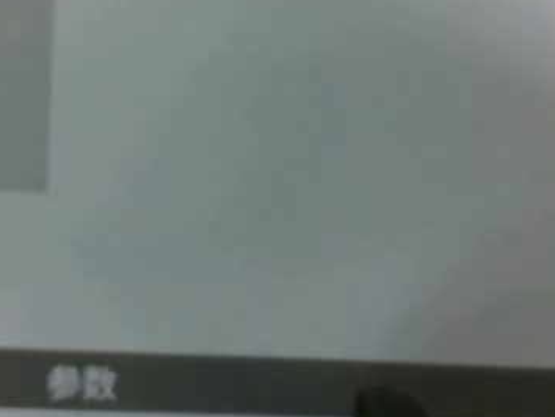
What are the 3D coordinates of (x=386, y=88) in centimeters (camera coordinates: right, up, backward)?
(1.4, 1.6, -12.5)

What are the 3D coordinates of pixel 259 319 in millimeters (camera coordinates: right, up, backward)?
(-2, -15, -125)

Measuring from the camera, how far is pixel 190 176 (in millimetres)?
128

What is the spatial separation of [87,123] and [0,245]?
0.069 feet

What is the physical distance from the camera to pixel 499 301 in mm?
122

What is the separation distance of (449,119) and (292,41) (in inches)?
0.90

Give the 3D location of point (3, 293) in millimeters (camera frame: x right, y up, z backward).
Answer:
(-38, -12, -130)

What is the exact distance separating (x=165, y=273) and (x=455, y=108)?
1.71 inches

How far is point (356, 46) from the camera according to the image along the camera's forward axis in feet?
0.41

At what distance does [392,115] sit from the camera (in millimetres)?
125

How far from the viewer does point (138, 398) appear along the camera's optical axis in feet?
0.42

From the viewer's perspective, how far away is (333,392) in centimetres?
12.4

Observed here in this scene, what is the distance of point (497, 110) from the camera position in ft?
0.41

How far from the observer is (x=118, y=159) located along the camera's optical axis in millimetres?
129

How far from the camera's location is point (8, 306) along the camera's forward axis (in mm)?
130
